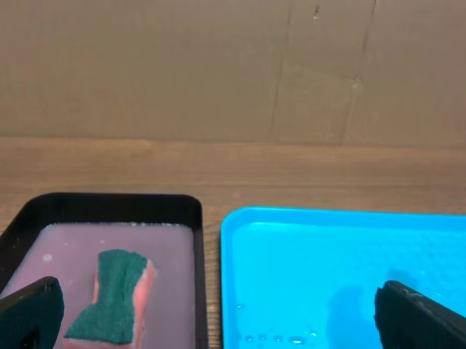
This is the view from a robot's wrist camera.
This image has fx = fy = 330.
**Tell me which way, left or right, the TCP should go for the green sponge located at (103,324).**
Left

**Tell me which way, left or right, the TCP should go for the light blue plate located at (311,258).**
Right

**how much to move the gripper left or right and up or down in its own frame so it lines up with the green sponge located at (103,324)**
Left by 8.4 cm; down by 12.5 cm

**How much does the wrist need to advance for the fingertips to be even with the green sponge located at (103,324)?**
9.3 cm

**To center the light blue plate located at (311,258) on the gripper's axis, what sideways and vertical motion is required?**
Right by 9.9 cm; down by 15.8 cm

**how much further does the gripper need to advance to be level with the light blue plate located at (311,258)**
20.7 cm

